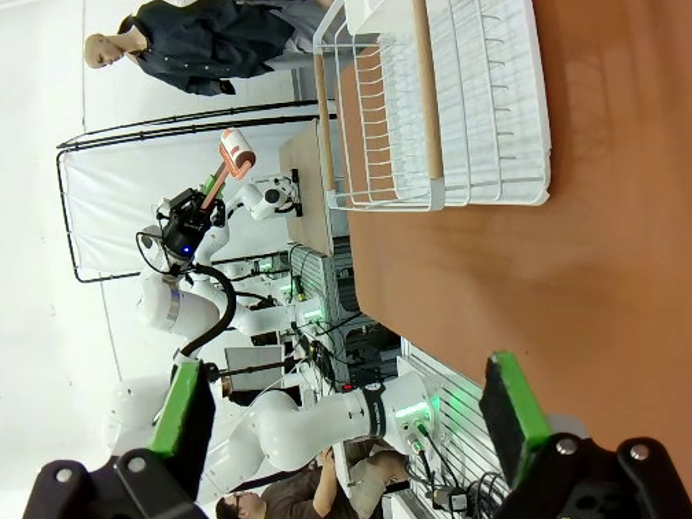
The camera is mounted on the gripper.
Question: What's the range from the camera to the spot at pixel (404, 291) (m)? Return JSON.
Answer: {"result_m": 0.97}

Question: Do you think the spot at pixel (100, 29) or the spot at pixel (367, 170) is closer to the camera? Return JSON.
Answer: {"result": "spot at pixel (367, 170)"}

Question: Looking at this photo, what's the depth of the spot at pixel (636, 113) (m)? Return JSON.
Answer: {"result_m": 0.36}

Question: Find the distance between the spot at pixel (81, 127) and the camera. Give it in m. Return JSON.
Answer: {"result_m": 3.69}

Question: What's the distance from my viewpoint to the spot at pixel (36, 423) (m)? Return JSON.
Answer: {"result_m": 3.67}

Question: Can you estimate how far the spot at pixel (636, 113) is from the spot at pixel (36, 423) (m)? Return JSON.
Answer: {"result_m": 4.76}

